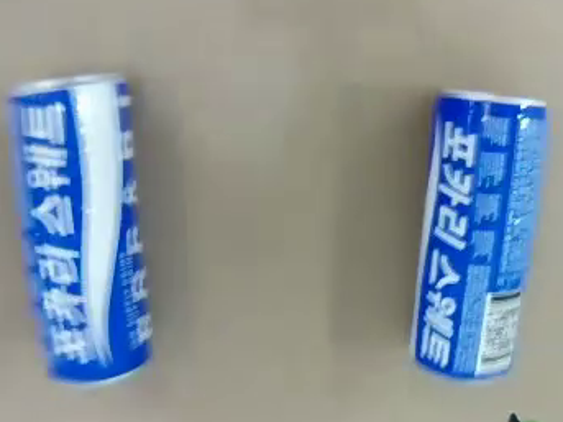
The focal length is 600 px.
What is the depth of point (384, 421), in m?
0.323
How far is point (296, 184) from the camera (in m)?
0.272
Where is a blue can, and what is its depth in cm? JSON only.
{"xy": [491, 137], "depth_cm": 22.7}
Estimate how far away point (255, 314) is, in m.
0.294
